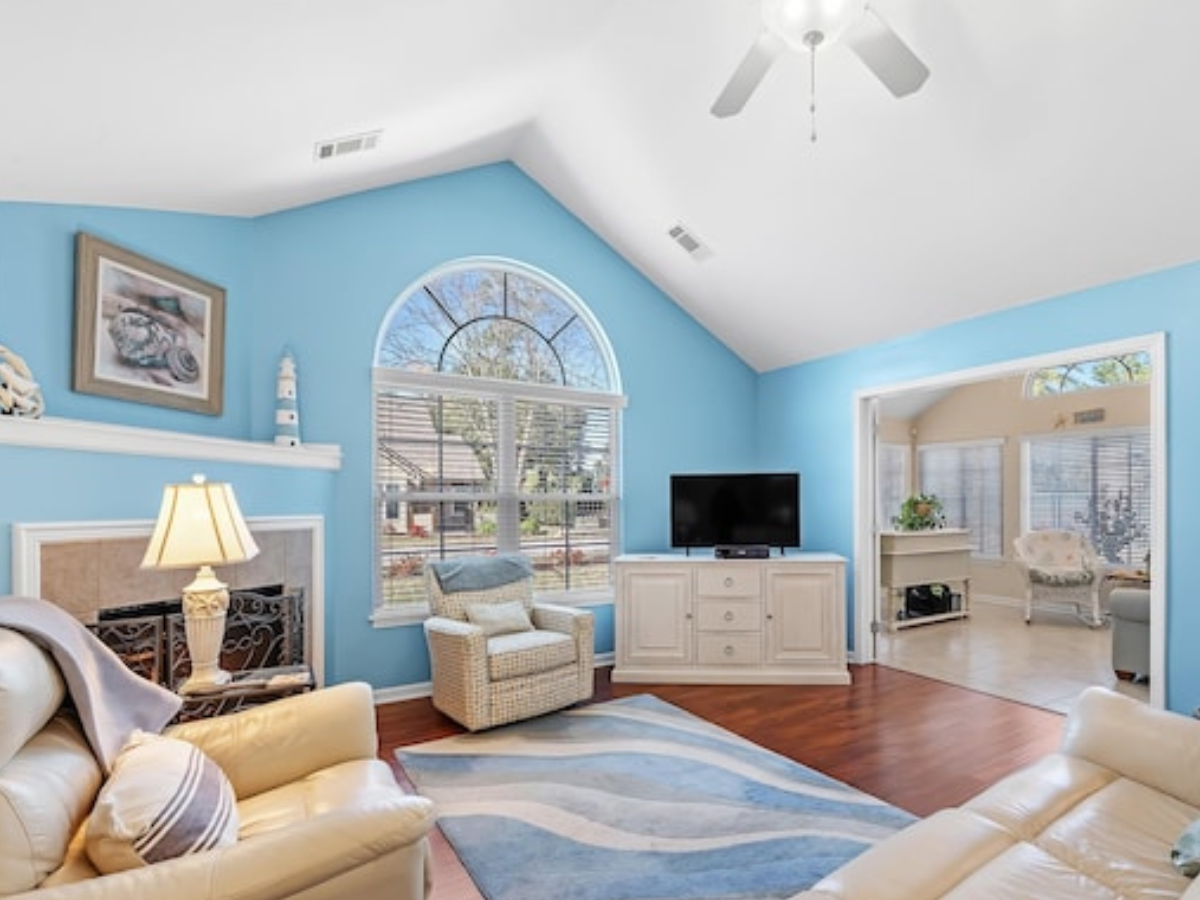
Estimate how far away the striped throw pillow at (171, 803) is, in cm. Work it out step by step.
Opposite edges: (84, 821), (239, 820)
Physical size ≈ 29.6 cm
Size in pixels = sqrt((239 - 84)^2 + (821 - 820)^2) = 155 px
Focal length ≈ 630 px
Depth = focal length * physical size / size in pixels = 630 * 29.6 / 155 = 120.3 cm
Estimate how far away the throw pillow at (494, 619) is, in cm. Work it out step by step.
Opposite edges: (468, 621), (530, 617)
Physical size ≈ 35.6 cm
Size in pixels = sqrt((530 - 468)^2 + (621 - 617)^2) = 62 px
Depth = focal length * physical size / size in pixels = 630 * 35.6 / 62 = 361.7 cm
